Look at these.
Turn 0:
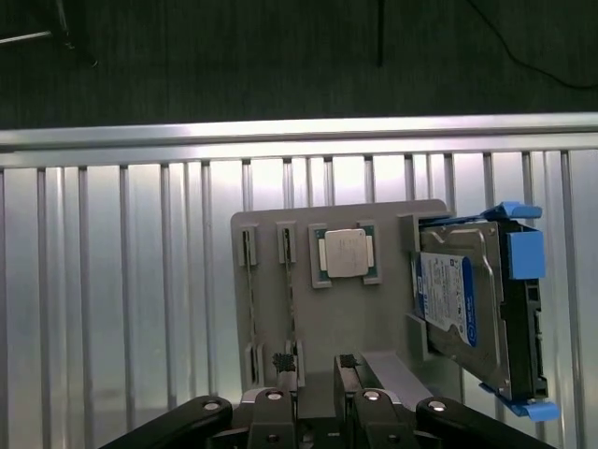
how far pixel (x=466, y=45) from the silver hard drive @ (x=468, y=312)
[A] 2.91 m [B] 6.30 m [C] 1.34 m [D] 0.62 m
C
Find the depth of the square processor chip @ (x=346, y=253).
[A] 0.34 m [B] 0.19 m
A
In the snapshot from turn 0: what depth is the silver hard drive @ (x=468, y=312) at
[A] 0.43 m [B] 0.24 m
B
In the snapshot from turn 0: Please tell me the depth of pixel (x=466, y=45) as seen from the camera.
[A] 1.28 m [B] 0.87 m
A
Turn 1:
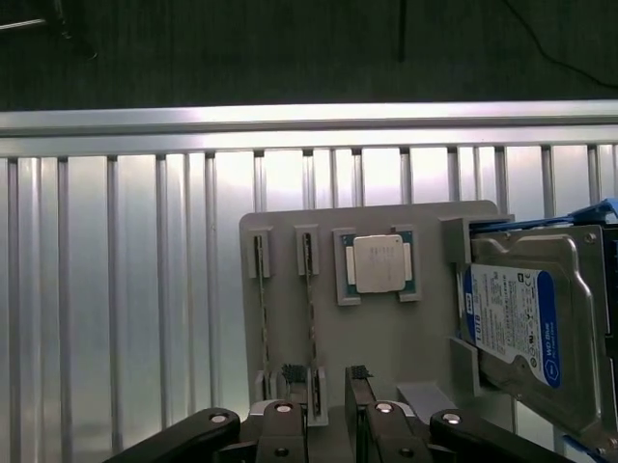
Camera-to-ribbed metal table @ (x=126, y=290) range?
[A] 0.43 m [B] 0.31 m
B
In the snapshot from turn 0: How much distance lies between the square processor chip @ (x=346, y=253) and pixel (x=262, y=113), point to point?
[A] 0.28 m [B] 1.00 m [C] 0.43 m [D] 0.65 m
B
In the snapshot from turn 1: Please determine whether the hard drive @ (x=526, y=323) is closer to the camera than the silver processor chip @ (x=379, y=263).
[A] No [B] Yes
B
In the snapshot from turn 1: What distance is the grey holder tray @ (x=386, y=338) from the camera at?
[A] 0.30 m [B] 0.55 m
A
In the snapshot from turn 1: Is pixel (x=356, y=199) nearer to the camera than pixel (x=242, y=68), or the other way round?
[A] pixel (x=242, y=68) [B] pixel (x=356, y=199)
B
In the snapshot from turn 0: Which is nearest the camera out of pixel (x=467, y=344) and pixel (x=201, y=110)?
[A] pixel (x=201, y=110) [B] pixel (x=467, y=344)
B
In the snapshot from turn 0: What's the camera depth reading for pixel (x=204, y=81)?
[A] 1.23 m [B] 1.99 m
A
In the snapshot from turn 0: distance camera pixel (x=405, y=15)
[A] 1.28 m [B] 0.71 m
A
